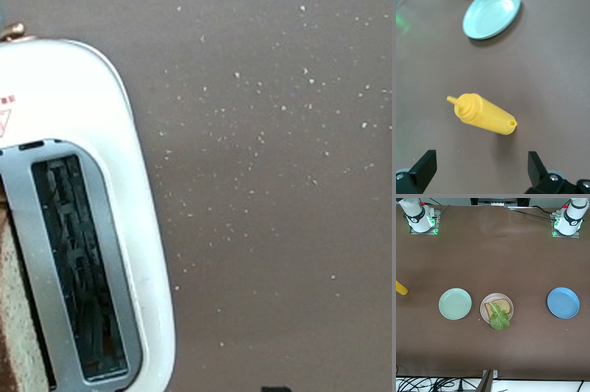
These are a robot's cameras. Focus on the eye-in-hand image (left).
Prompt: What's the range from the camera to pixel <283, 194>?
Response: 0.499 m

Prompt: What's the range from the camera to the toaster located at <117, 184>?
Response: 0.311 m

Prompt: Please give distance of pixel <372, 129> from the toaster located at <117, 184>.
Response: 0.264 m

Prompt: Who's closer to the camera, pixel <108, 295> or pixel <260, 99>?
Response: pixel <108, 295>

